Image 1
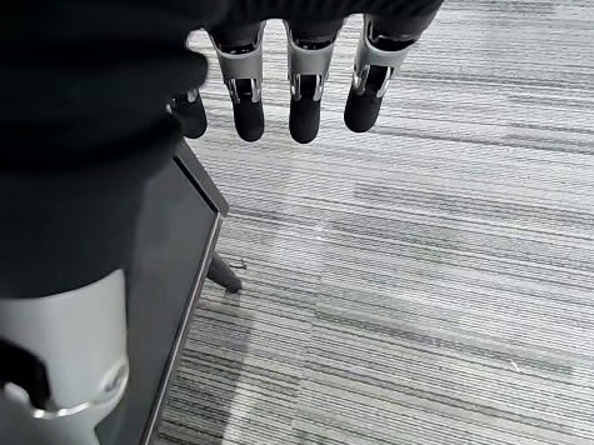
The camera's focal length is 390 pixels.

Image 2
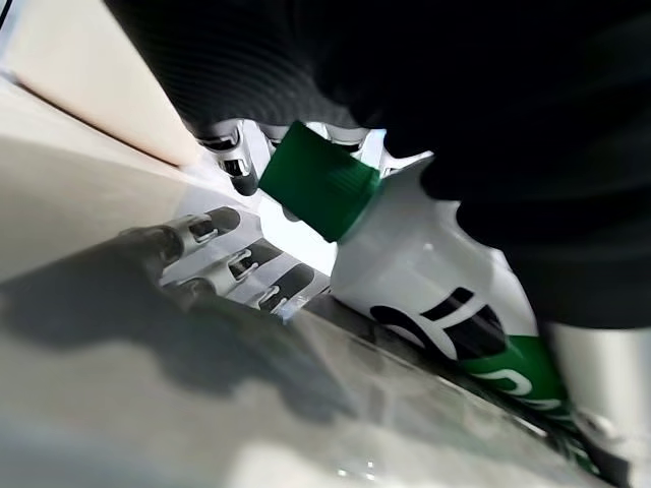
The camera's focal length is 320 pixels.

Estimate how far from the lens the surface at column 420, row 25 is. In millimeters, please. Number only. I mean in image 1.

102

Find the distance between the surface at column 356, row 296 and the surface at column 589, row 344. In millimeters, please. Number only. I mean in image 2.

58

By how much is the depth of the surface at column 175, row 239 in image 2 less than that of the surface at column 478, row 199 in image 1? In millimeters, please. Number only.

512

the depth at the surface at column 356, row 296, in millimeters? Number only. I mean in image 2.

97

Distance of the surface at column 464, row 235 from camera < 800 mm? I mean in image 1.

Yes.

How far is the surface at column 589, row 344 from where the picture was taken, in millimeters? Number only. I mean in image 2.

74

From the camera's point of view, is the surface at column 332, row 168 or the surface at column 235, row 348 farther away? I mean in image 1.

surface at column 332, row 168

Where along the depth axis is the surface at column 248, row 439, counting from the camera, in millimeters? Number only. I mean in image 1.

546

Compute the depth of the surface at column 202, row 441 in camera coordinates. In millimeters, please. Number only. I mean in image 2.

67

